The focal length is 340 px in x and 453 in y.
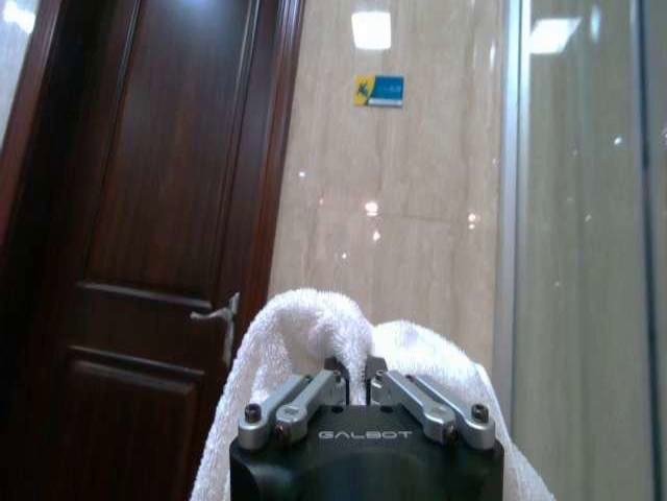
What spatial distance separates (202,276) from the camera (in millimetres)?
925

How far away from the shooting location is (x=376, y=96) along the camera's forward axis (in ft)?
2.742

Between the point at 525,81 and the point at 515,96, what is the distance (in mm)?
29

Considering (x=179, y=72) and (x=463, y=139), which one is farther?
(x=179, y=72)

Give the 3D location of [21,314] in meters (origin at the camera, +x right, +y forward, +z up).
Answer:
(-0.893, 0.948, -0.119)

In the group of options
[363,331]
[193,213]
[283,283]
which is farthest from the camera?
[193,213]

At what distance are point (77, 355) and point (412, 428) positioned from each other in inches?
43.87

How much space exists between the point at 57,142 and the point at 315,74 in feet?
2.642

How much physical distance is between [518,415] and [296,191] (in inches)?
23.17

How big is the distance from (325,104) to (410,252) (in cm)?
35.0

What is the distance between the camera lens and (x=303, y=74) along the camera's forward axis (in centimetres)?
87.3

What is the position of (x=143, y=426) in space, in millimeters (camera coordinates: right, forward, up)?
(-510, 880, -329)

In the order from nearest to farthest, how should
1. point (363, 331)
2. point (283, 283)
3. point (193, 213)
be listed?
point (363, 331) → point (283, 283) → point (193, 213)

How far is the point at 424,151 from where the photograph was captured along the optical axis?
79.6 cm

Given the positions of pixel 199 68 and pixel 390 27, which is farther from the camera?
pixel 199 68

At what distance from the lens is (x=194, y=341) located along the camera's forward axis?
2.940 feet

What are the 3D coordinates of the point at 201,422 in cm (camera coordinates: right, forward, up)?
(-34.8, 85.9, -31.3)

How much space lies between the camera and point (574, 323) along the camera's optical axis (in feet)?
2.349

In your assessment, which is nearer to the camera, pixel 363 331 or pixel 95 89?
pixel 363 331

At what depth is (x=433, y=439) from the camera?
128mm

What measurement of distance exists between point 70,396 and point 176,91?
71.9 cm

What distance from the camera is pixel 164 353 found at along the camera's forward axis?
90.3 cm

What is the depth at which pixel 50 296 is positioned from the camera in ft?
3.196
